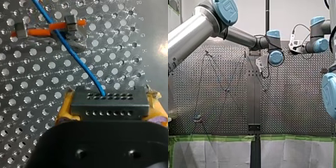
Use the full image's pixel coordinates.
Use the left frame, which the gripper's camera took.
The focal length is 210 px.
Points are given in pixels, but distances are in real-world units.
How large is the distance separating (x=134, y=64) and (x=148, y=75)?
0.03 metres

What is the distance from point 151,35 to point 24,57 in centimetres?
18.2

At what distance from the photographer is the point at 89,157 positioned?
7.2cm

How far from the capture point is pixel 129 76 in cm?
30.2

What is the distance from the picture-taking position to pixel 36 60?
312mm

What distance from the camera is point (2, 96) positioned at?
31.2 centimetres

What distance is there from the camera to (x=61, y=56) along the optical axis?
1.011 ft

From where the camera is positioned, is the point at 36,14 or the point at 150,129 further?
the point at 36,14

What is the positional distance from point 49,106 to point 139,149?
0.26 meters

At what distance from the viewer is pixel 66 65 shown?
1.014 ft

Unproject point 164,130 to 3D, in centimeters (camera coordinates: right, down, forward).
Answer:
(3.2, 1.9, 8.2)

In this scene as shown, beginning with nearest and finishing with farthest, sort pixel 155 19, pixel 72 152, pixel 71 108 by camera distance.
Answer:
pixel 72 152
pixel 71 108
pixel 155 19

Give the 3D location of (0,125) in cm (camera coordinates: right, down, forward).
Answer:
(-11.8, 5.9, 31.7)

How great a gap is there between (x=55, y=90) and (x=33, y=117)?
53 millimetres

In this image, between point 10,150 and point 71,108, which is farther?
point 10,150

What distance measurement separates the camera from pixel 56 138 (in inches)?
3.23

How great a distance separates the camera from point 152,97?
123mm

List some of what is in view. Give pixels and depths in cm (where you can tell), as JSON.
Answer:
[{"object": "grey-and-orange clip", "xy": [70, 24]}, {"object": "blue cable", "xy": [66, 45]}, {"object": "black connector", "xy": [108, 101], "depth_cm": 11.5}]
